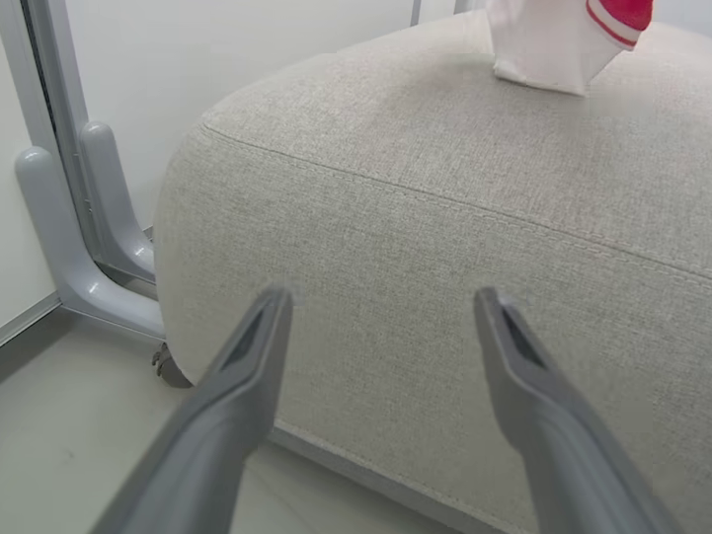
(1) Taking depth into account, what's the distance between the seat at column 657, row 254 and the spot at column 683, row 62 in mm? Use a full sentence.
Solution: Measured point to point, the seat at column 657, row 254 and the spot at column 683, row 62 are 352 mm apart.
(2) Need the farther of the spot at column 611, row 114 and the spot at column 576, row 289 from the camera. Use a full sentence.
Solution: Between the spot at column 611, row 114 and the spot at column 576, row 289, the object deeper in the scene is the spot at column 611, row 114.
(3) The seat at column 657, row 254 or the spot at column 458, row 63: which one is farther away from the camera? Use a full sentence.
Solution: Of the seat at column 657, row 254 and the spot at column 458, row 63, the camera is farther from the spot at column 458, row 63.
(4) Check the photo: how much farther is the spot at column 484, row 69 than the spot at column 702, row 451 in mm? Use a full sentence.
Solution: The camera's distance to the spot at column 484, row 69 is greater than its distance to the spot at column 702, row 451 by 144 mm.
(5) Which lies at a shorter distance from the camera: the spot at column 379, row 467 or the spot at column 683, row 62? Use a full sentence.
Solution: In this photo, of the spot at column 379, row 467 and the spot at column 683, row 62, the one closer to the camera is the spot at column 379, row 467.
